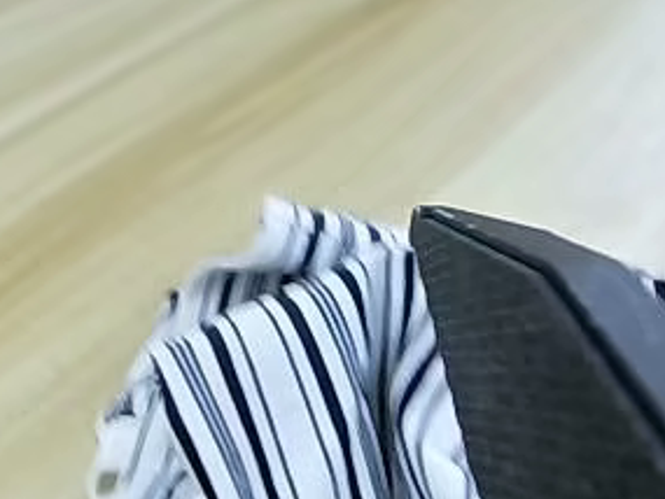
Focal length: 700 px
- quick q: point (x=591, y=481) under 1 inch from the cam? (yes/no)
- No
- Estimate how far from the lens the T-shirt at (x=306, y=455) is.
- ~6.6 inches
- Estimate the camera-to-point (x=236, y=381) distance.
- ~7.0 inches
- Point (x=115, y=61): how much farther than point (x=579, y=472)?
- ~11.7 inches
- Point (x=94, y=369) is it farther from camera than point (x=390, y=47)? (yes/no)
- No
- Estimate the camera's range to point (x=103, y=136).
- ~12.4 inches
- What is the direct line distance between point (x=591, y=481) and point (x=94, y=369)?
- ~7.3 inches
